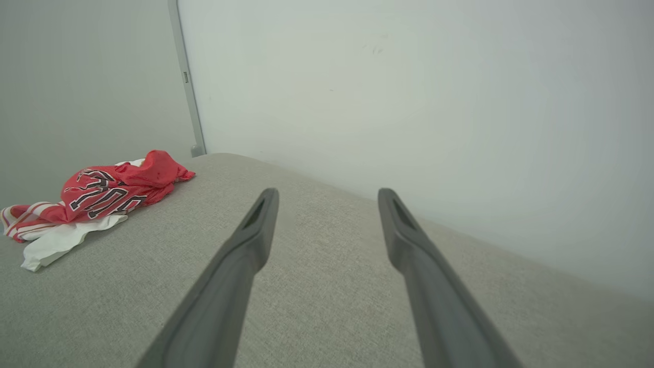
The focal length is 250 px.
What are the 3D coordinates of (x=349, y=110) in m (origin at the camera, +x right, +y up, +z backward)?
(0.056, 0.168, -0.592)

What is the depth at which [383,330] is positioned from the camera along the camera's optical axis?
23.8 cm

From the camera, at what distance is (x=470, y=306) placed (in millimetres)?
59

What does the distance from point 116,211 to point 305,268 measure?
30.5 centimetres

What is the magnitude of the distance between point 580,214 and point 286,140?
0.674m

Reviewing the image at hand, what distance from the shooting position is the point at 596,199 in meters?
0.393

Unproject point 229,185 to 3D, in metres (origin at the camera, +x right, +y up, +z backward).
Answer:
(-0.187, -0.007, -0.483)

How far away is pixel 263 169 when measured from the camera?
56.8 cm

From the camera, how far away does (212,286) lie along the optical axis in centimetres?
6.6

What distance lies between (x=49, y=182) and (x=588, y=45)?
1.204 meters

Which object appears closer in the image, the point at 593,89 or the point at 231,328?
the point at 231,328

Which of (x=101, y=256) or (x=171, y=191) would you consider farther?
(x=171, y=191)

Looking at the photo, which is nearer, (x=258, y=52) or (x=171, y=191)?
(x=171, y=191)

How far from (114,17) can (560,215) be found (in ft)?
3.807

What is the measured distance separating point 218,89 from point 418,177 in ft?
2.311

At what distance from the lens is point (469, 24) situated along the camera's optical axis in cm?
40.9

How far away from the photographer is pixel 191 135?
972 millimetres

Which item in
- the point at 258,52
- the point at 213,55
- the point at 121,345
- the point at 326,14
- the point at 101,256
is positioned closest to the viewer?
the point at 121,345

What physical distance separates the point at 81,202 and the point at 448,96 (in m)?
0.616

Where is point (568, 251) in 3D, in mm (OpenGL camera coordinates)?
(449, -129, -441)

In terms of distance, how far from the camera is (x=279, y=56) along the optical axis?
64.9 cm

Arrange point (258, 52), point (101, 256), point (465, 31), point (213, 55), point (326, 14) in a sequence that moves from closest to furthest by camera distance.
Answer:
point (101, 256)
point (465, 31)
point (326, 14)
point (258, 52)
point (213, 55)

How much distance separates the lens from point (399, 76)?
0.502 metres
